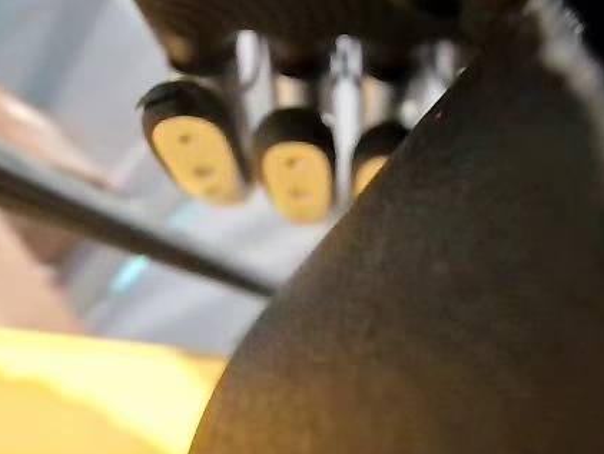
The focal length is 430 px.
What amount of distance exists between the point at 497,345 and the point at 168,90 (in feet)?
0.251

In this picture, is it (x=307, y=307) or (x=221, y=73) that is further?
(x=221, y=73)

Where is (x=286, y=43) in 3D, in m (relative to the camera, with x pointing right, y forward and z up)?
(-0.002, 0.083, 0.033)

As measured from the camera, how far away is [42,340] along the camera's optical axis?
0.150m

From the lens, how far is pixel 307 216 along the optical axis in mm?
111

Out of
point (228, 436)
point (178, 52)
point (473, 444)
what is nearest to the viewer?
point (473, 444)

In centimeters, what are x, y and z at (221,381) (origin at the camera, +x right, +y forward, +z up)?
(-1.3, 7.1, -2.6)

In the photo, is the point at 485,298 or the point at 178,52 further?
the point at 178,52

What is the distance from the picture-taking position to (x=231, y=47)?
0.277 ft

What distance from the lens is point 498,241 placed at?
0.040 m

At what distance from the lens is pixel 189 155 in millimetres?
98

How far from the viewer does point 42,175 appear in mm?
157

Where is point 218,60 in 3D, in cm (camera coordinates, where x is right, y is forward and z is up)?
(-1.6, 8.6, 3.1)

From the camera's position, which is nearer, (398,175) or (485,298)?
(485,298)

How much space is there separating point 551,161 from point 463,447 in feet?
0.091

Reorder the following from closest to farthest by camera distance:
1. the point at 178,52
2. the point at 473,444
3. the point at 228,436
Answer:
the point at 473,444
the point at 228,436
the point at 178,52

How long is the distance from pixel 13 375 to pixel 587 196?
0.147 m

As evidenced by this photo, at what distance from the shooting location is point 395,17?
2.95 inches

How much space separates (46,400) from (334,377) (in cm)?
11.5

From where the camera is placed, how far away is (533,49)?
0.170 feet

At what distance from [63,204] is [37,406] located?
72 mm

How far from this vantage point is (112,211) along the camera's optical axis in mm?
183
